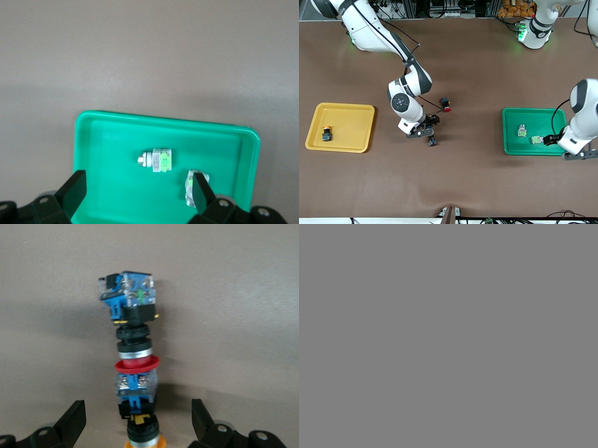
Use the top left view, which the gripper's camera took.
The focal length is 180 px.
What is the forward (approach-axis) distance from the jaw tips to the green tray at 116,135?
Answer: 19.6 cm
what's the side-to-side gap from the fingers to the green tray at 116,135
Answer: 5.7 cm left
